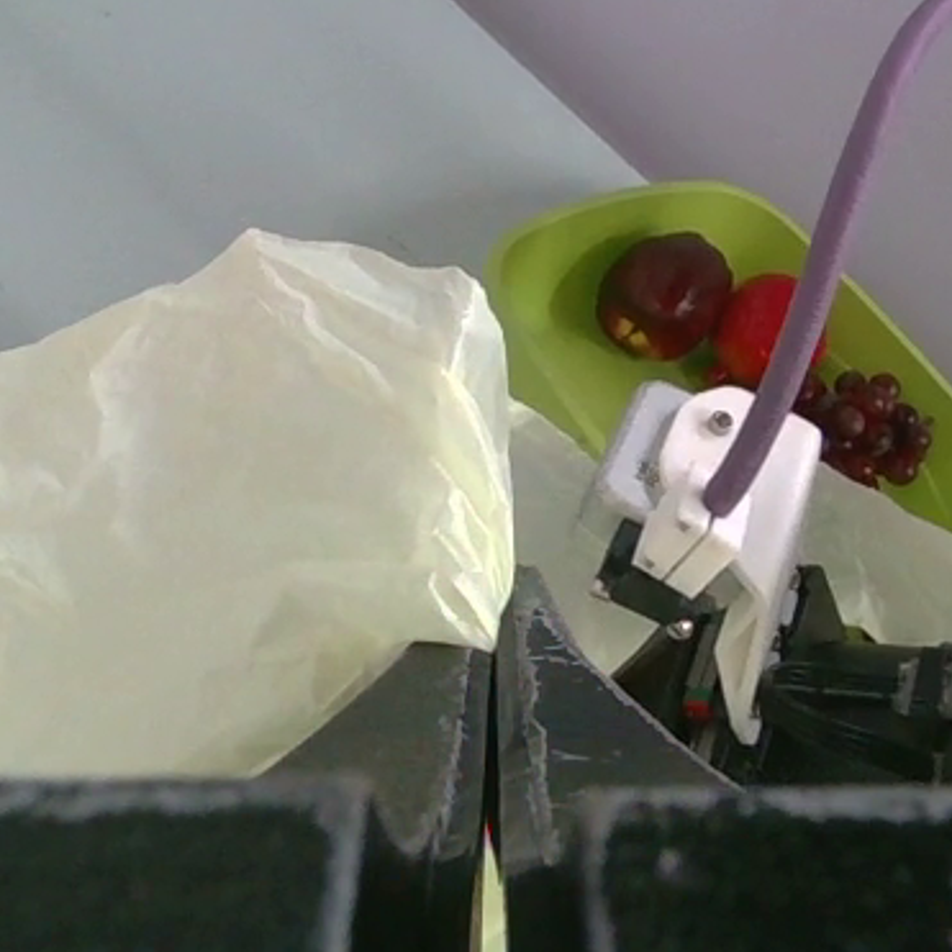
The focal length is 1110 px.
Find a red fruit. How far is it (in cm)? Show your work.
Position in the image: (665, 283)
Endpoints: (616, 344), (712, 248)
Span in pixels = sqrt((712 - 616)**2 + (344 - 248)**2) = 136 px
Physical span ~ 8.5 cm
Depth = focal length * physical span / span in pixels = 1110 * 8.5 / 136 = 69.4 cm
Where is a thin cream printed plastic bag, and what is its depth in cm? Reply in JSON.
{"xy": [180, 506], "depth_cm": 16.1}
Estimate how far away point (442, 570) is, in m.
0.134
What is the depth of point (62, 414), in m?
0.176
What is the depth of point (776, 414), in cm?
23.4
